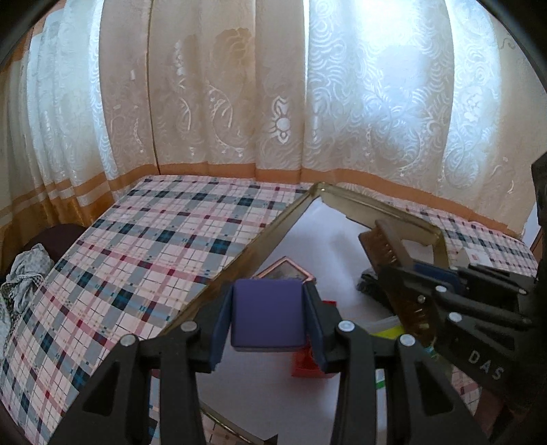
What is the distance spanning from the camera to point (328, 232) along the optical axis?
260 millimetres

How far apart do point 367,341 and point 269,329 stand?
0.048 meters

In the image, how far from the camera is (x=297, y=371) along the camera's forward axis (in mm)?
121

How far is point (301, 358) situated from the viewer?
0.125 meters

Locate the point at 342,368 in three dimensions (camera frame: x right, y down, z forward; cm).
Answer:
(2.8, 5.0, 6.3)

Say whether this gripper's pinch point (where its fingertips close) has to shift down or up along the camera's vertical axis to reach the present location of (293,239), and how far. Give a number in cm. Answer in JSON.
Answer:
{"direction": "up", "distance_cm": 2.8}

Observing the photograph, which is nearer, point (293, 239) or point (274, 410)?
point (274, 410)

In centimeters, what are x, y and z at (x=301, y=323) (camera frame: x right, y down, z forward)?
(1.7, 4.6, 9.9)

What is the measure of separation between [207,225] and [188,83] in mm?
261

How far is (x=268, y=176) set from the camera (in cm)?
37.8

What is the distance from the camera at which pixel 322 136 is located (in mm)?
311

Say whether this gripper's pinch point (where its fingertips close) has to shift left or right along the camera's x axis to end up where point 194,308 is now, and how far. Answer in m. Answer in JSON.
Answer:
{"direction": "left", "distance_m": 0.051}

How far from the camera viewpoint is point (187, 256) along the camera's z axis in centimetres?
23.7

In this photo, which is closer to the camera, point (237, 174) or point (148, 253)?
point (148, 253)

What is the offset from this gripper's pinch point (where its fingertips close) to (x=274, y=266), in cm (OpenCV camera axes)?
(0.6, -0.5, 6.7)

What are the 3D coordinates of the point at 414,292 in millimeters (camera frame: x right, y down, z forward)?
(85, 34, 96)

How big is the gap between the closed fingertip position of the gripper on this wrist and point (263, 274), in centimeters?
5.8

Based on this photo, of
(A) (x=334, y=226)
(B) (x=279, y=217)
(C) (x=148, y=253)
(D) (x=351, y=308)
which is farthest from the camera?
(A) (x=334, y=226)

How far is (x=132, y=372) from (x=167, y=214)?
29.1 centimetres

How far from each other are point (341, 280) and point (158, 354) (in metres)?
0.187

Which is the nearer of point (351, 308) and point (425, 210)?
point (351, 308)

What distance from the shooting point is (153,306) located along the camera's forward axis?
18.0 centimetres

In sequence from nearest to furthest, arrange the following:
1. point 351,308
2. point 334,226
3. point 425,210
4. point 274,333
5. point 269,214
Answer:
point 274,333 → point 351,308 → point 334,226 → point 269,214 → point 425,210

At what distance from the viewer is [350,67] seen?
0.232 metres

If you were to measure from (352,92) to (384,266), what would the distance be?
0.298 metres

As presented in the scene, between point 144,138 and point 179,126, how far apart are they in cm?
9.9

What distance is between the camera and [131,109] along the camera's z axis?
0.992 feet
